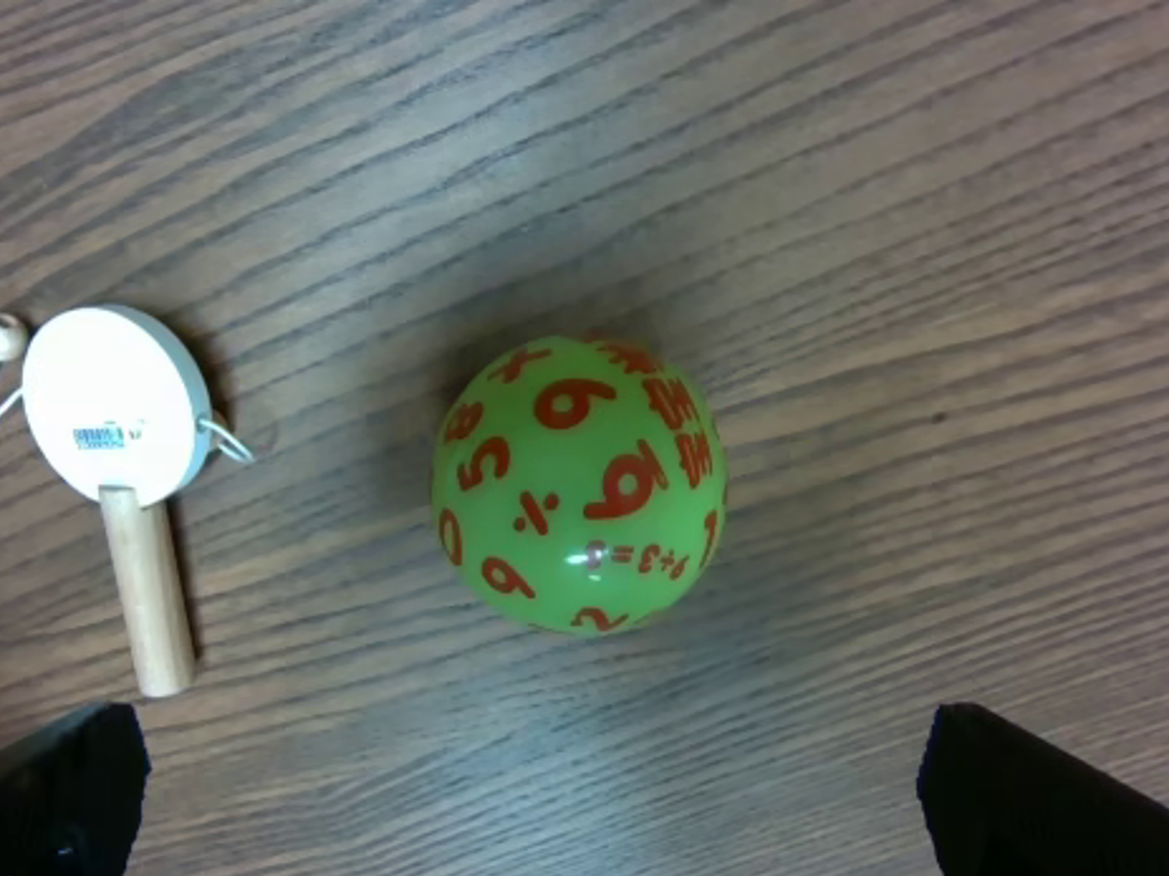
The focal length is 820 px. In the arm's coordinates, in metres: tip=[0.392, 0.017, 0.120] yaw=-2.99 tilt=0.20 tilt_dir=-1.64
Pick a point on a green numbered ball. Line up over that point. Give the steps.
Green numbered ball: at (581, 470)
Spot straight below the gripper: (506, 555)
Offset right in the picture ≈ 0.014 m
Offset up in the picture ≈ 0.017 m
Picture right, in the arm's axes = (cos(yaw), sin(yaw)) = (cos(-2.99), sin(-2.99)) = (-0.989, -0.151)
Picture up, in the arm's axes = (-sin(yaw), cos(yaw)) = (0.151, -0.989)
Move = offset right * picture right + offset up * picture up = 0.014 * (-0.989, -0.151) + 0.017 * (0.151, -0.989) = (-0.011, -0.019) m
Goal = tip + move = (0.392, 0.017) + (-0.011, -0.019) = (0.381, -0.002) m
Length of the move = sqrt((-0.011)^2 + (-0.019)^2) = 0.022 m
Lined up already (within 0.02 m)? 0.022 >= 0.02, so no
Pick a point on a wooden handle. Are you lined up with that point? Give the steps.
Wooden handle: at (137, 526)
Spot straight below the gripper: (506, 555)
Offset right in the picture ≈ -0.093 m
Offset up in the picture ≈ -0.011 m (measured in the arm's xy plane; from this camera angle, the point appears above the landing spot)
Picture right, in the arm's axes = (cos(yaw), sin(yaw)) = (cos(-2.99), sin(-2.99)) = (-0.989, -0.151)
Picture up, in the arm's axes = (-sin(yaw), cos(yaw)) = (0.151, -0.989)
Move = offset right * picture right + offset up * picture up = -0.093 * (-0.989, -0.151) + (-0.011) * (0.151, -0.989) = (0.090, 0.025) m
Goal = tip + move = (0.392, 0.017) + (0.090, 0.025) = (0.482, 0.042) m
Length of the move = sqrt(0.090^2 + 0.025^2) = 0.093 m
Lined up (within 0.02 m)? 0.093 >= 0.02, so no
